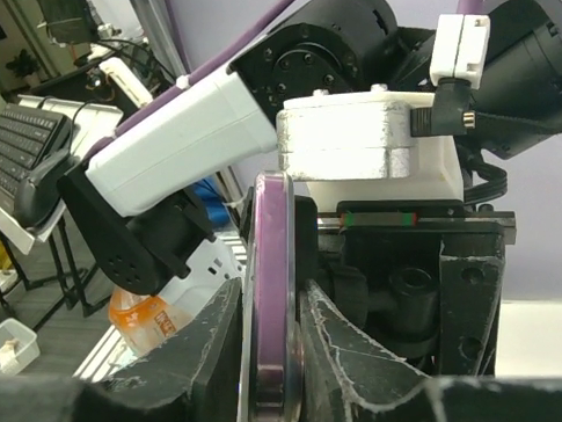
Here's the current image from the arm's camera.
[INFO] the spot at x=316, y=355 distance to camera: 9.1 centimeters
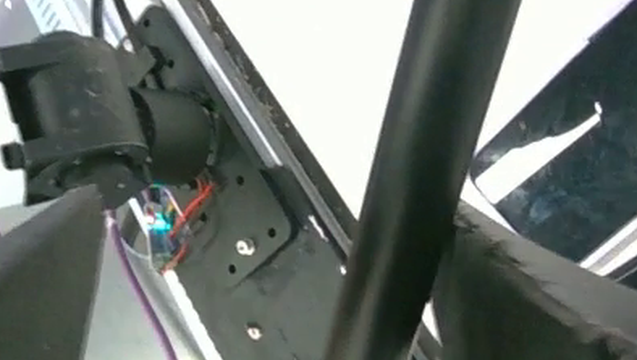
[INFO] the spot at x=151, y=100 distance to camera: 41.1 centimeters
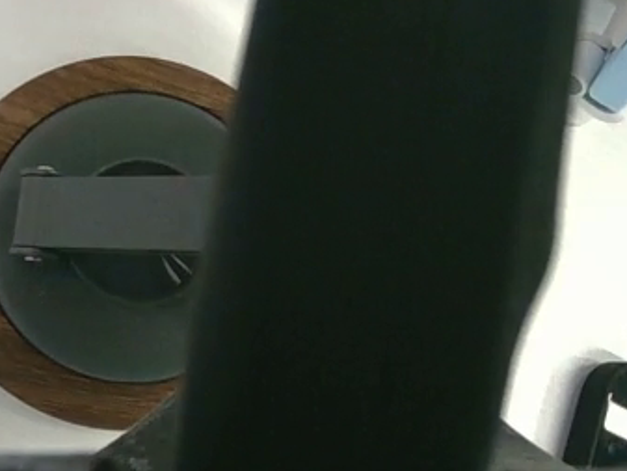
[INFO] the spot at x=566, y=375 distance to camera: 10.4 centimeters
